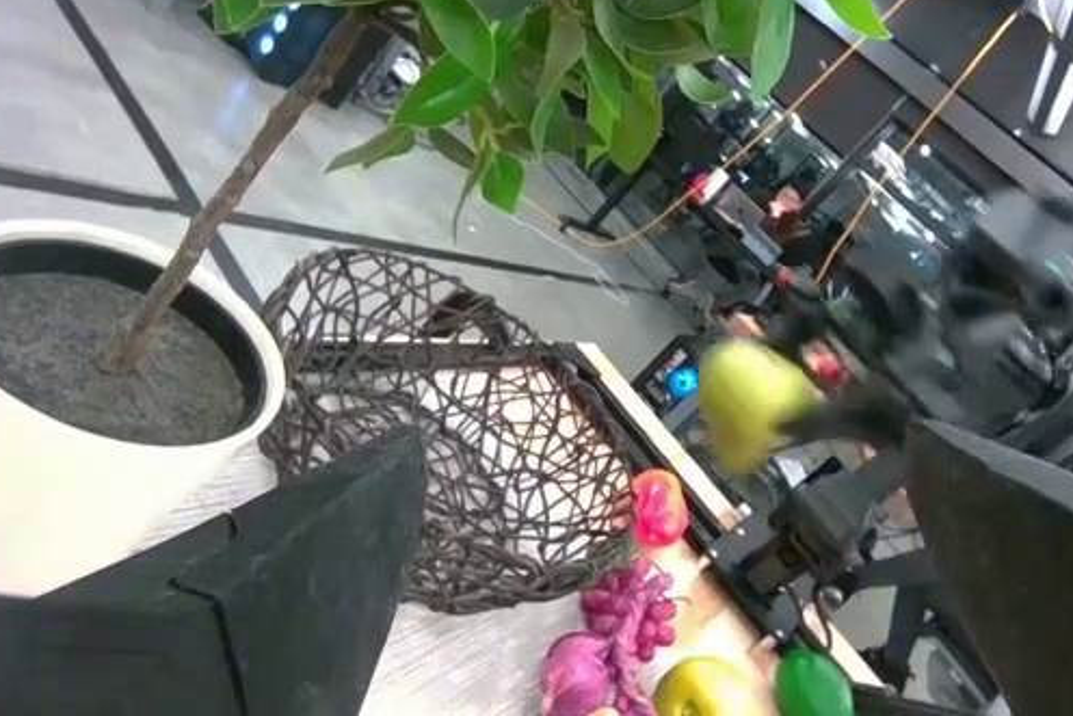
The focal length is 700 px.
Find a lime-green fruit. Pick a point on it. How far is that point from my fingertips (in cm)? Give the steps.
Where the fingertips would meet: pixel (666, 456), depth ≈ 11.0 cm
Lime-green fruit: pixel (756, 388), depth ≈ 47.0 cm
Ahead = object depth − fingertip depth = 47.0 − 11.0 = 36.0 cm
Right of the fingertips ≈ 9.3 cm
Down from the fingertips ≈ 1.7 cm
Distance = √(ahead² + right² + down²) = √(36.0² + 9.3² + 1.7²) = 37.2 cm
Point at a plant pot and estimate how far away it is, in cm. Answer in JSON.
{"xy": [40, 496], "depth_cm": 25.6}
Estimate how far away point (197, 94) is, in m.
2.36
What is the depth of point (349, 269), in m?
0.55
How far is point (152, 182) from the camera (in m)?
1.87
